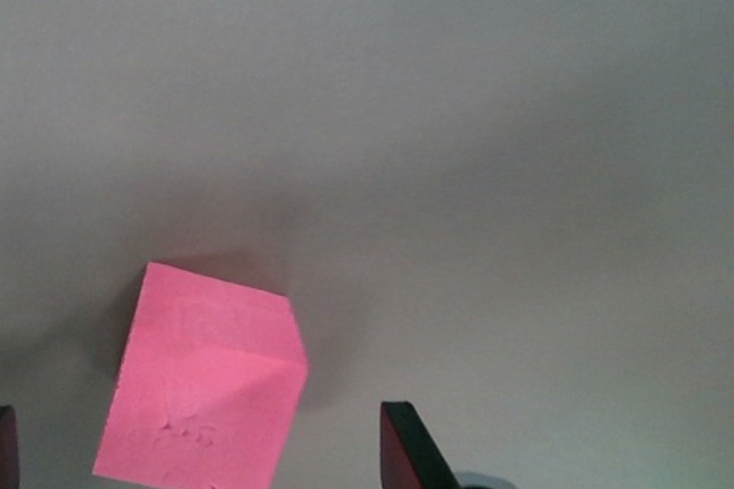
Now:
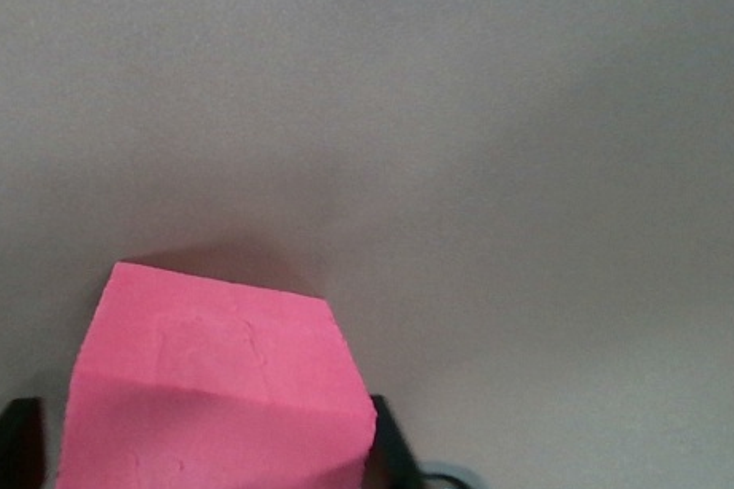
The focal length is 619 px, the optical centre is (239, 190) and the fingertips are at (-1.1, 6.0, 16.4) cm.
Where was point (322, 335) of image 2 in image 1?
[282, 318]
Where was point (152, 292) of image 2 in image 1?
[174, 283]
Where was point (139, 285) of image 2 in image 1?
[166, 278]
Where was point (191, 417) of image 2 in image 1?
[198, 359]
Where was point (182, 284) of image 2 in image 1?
[193, 279]
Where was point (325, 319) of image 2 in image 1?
[285, 309]
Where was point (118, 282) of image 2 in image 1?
[152, 275]
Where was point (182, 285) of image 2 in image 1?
[193, 280]
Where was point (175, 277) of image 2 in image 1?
[189, 275]
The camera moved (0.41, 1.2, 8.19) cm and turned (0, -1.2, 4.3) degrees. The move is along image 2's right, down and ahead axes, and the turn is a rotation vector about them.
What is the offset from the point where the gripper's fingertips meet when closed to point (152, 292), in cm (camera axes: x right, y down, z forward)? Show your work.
Same point in image 1: (174, 283)
Lens distortion: small
With the camera's turn undone = (174, 283) rotated by (0, 1.2, -4.3) degrees = (194, 287)
Parallax in x = 194 - 152 = 42 px
Pixels from centre = 194 - 239 = -45 px
Depth = (focal length × move right - pixels from centre × move ahead) / parallax = (619 × 0.41 - (-45) × 8.19) / 42 = (253.79 - (-368.55)) / 42 = 622.34 / 42 = 14.8 cm
Right of the camera = (x - centre x) × depth / focal length = (152 - 239) × 14.8 / 619 = -2.1 cm
Down from the camera = (y - centre y) × depth / focal length = (292 - 190) × 14.8 / 619 = 2.4 cm
Offset = (right, down, depth) - fingertips = (-2.1, 2.4, 14.8) - (-1.1, 6.0, 16.4) = (-1.0, -3.6, -1.6) cm
Would the fingertips close on that exact spot? no
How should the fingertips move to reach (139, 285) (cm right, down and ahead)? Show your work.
Same point in image 1: (166, 278)
Lens distortion: small
With the camera's turn undone = (166, 278) rotated by (0, 1.2, -4.3) degrees = (186, 283)
Parallax in x = 186 - 139 = 47 px
Pixels from centre = 186 - 239 = -53 px
Depth = (focal length × move right - pixels from centre × move ahead) / parallax = (619 × 0.41 - (-53) × 8.19) / 47 = (253.79 - (-434.07)) / 47 = 687.86 / 47 = 14.6 cm
Right of the camera = (x - centre x) × depth / focal length = (139 - 239) × 14.6 / 619 = -2.4 cm
Down from the camera = (y - centre y) × depth / focal length = (285 - 190) × 14.6 / 619 = 2.2 cm
Offset = (right, down, depth) - fingertips = (-2.4, 2.2, 14.6) - (-1.1, 6.0, 16.4) = (-1.3, -3.8, -1.8) cm
Would the fingertips close on that exact spot? no
